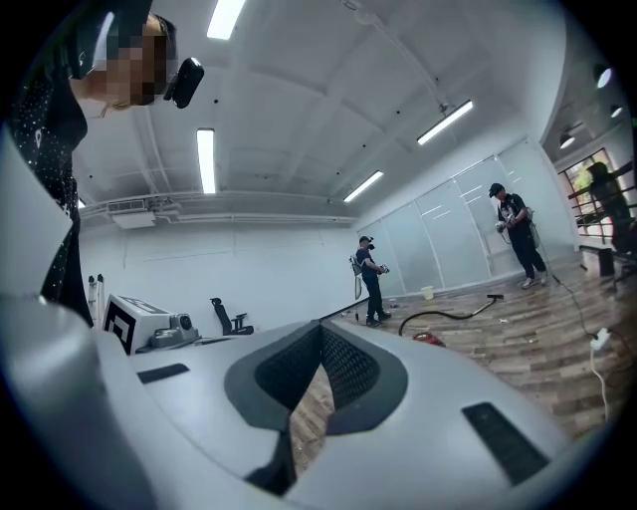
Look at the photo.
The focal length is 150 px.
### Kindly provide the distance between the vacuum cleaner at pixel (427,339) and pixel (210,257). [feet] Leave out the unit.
13.4

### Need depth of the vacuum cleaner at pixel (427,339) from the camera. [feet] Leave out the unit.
3.1

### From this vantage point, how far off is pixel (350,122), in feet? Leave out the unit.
8.4

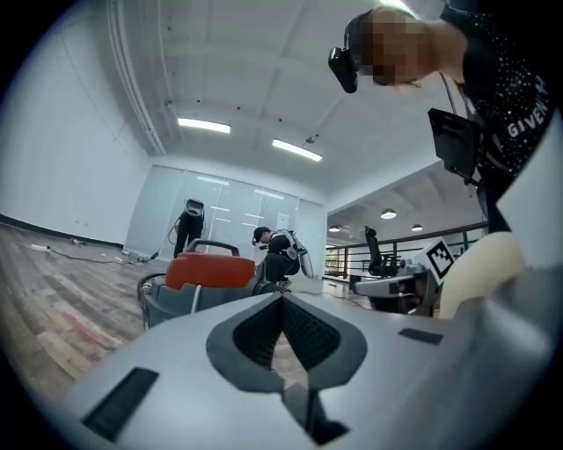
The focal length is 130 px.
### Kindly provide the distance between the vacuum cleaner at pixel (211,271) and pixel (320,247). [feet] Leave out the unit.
14.0

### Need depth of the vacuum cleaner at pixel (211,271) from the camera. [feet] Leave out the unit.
0.8

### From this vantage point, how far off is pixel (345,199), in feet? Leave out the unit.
12.5

